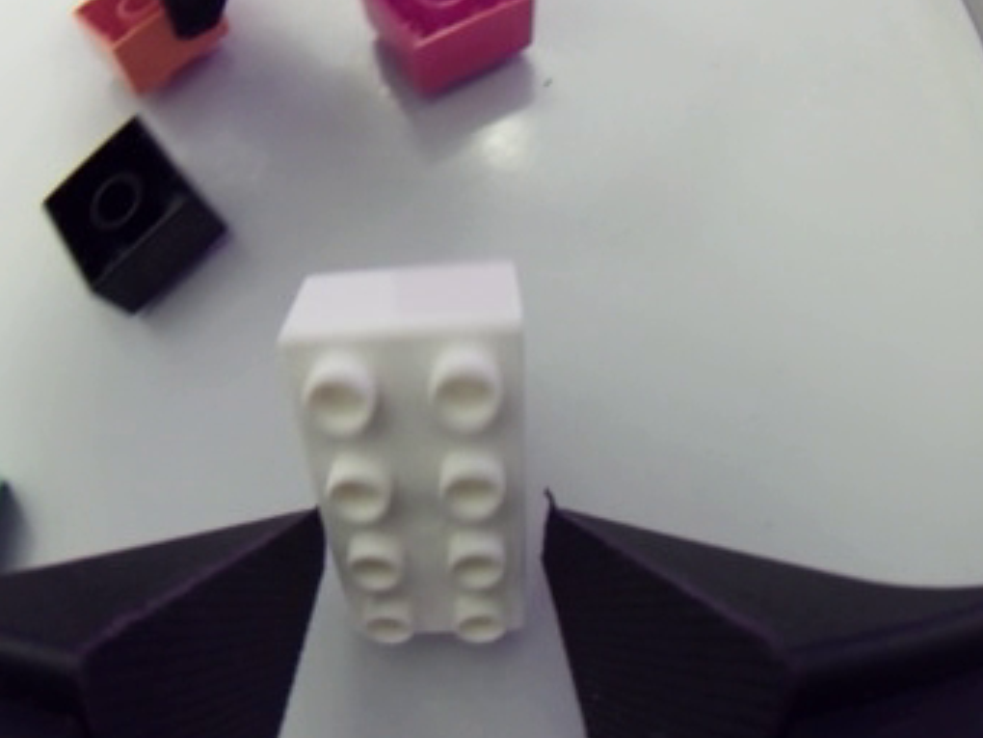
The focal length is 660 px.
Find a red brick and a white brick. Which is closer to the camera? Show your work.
Red brick: at (446, 7), depth ≈ 13.5 cm
White brick: at (400, 458), depth ≈ 10.6 cm
Comparison: 10.6 < 13.5
Closer: white brick
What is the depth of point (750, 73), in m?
0.147
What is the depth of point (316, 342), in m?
0.098
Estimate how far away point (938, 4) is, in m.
0.148
